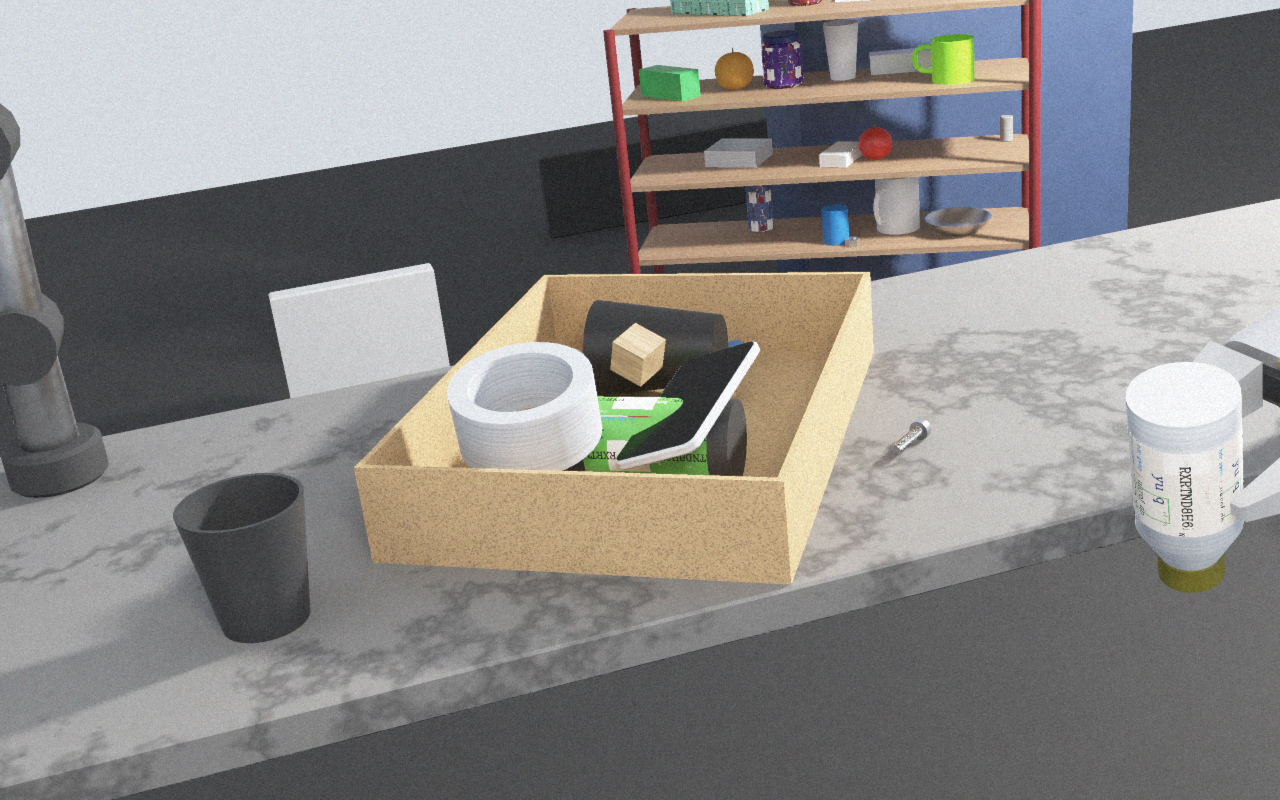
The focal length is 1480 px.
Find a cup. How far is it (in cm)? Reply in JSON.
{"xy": [250, 558], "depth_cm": 92.9}
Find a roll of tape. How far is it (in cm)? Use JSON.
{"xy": [522, 387], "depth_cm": 109.3}
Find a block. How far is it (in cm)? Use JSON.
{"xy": [637, 354], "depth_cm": 117.2}
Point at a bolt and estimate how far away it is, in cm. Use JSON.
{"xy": [915, 433], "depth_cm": 112.6}
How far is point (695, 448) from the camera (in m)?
1.014
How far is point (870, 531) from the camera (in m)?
1.014
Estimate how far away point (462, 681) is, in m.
0.910
